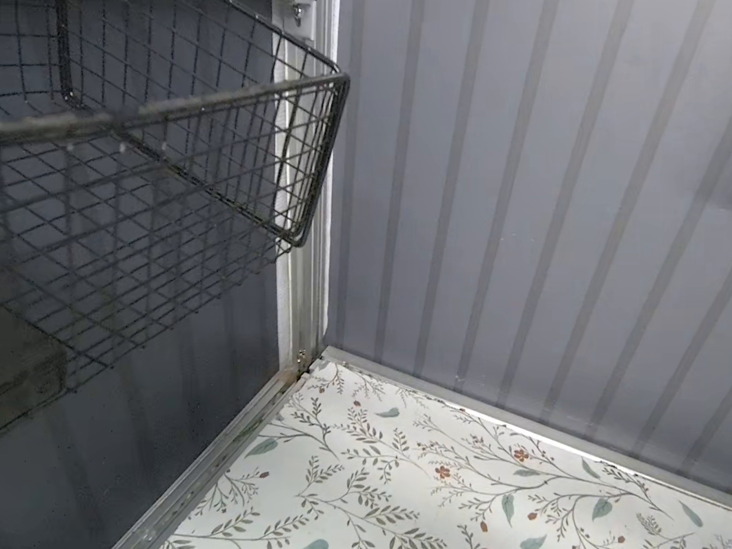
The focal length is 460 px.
**Can you see whether point [16, 378] or point [564, 7] is farther from the camera?**
point [564, 7]

**For point [675, 489] and point [645, 72], whose distance to the camera is larger?**
point [675, 489]

**Which is closer: point [473, 170], point [530, 9]?**
point [530, 9]

**How long would a straight line from point [336, 514] to point [530, 9] be?**
about 438 mm

**What distance is point [336, 514] from the camera at?**
about 408 mm

